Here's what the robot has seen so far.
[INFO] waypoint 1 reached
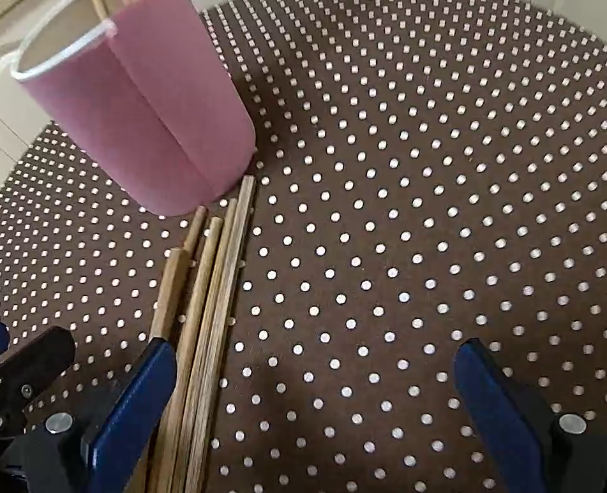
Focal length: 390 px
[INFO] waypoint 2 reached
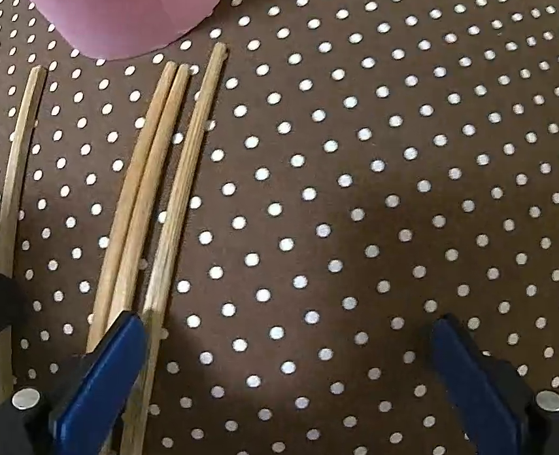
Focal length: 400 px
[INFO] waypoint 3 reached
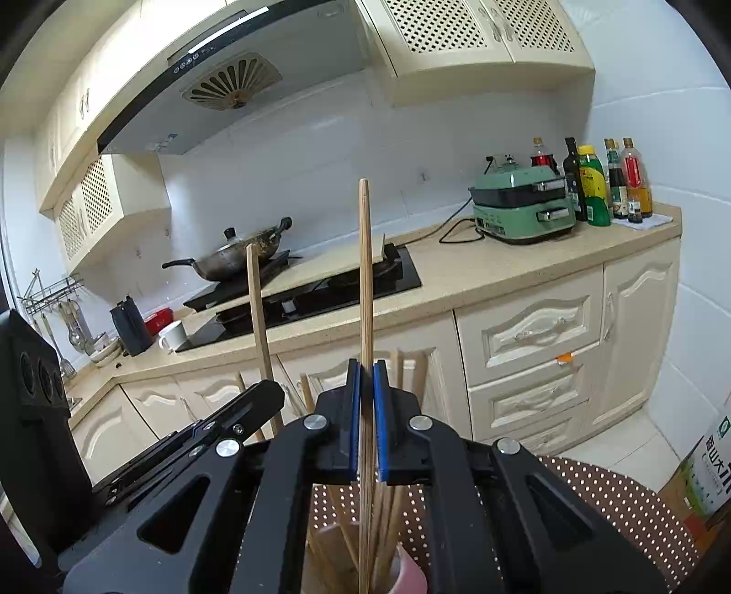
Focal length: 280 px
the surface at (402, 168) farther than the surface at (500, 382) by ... 0.35 metres
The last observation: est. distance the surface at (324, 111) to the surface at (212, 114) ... 0.43 metres
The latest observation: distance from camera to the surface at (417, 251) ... 0.86 metres
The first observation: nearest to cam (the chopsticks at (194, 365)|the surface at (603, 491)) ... the surface at (603, 491)
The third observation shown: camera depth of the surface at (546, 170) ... 0.55 metres
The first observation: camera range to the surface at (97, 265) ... 0.19 metres
